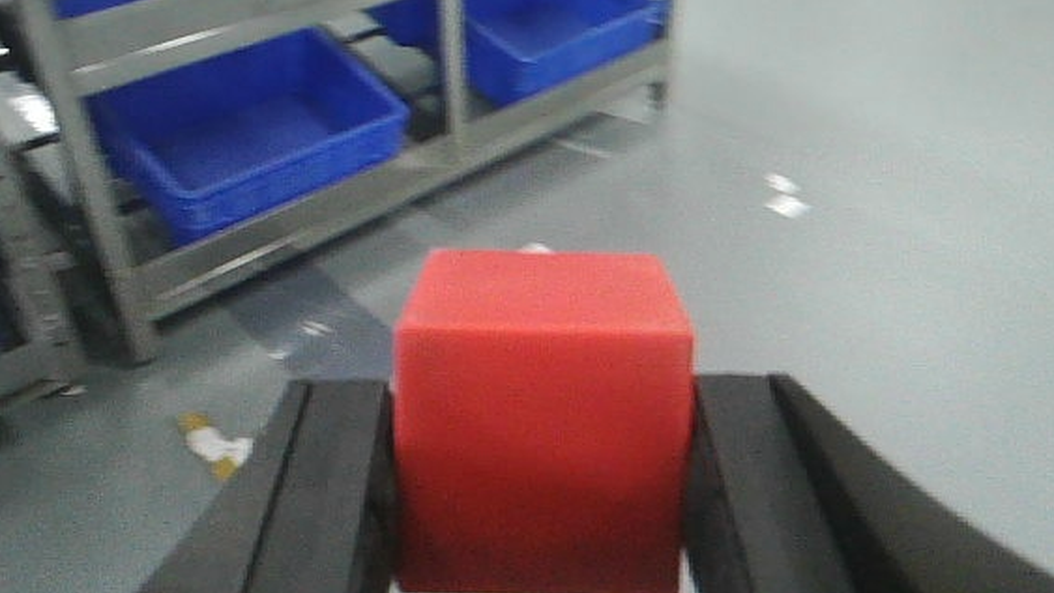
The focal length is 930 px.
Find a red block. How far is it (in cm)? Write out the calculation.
Location: (547, 393)
Edges: (395, 420), (691, 427)
Size in the image = √((691 - 395)² + (427 - 420)²) = 296 px
Physical size ≈ 3.4 cm
Depth = focal length × physical size / size in the image = 930 × 3.4 / 296 = 10.7 cm
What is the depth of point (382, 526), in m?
0.102
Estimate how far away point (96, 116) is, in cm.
151.3
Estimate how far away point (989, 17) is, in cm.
259.5
